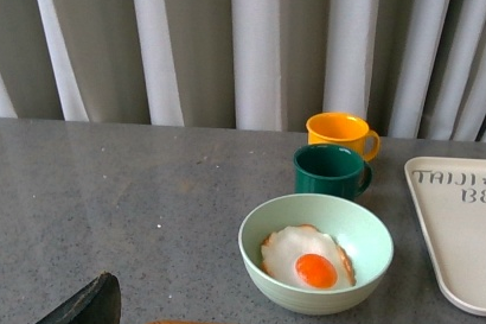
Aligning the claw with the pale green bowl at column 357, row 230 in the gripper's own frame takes 8 cm to the right and 18 cm down.
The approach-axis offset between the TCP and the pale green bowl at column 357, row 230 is 28 cm.
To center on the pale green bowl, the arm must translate right.
